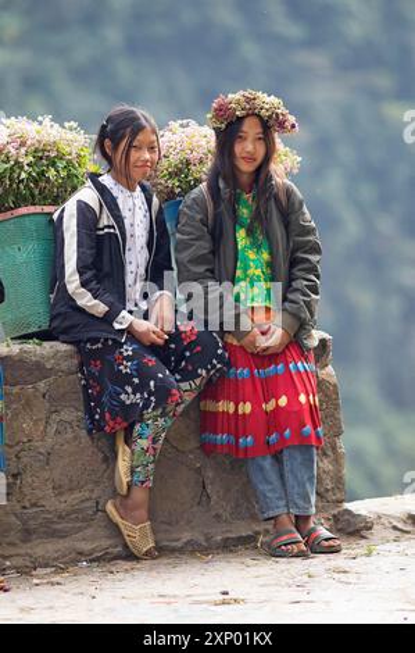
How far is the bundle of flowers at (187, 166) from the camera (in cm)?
971.4
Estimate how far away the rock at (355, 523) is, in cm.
977.1
